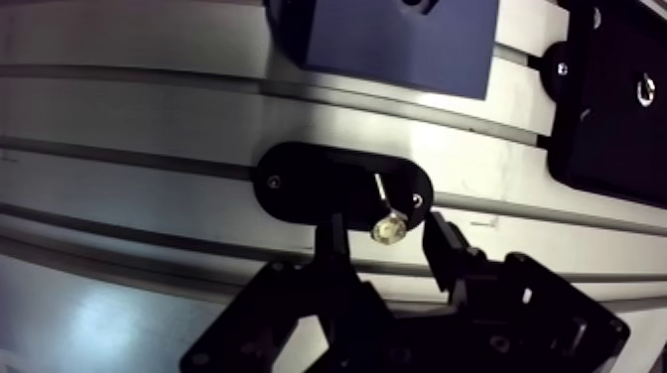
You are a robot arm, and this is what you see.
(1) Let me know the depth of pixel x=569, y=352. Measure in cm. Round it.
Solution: 9
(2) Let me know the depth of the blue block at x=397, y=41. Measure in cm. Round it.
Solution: 13
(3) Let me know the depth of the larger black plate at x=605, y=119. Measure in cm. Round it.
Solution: 22
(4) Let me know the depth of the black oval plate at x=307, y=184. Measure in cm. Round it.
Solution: 21
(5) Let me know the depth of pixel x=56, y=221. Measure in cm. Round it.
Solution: 22
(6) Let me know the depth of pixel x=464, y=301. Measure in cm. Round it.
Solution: 11
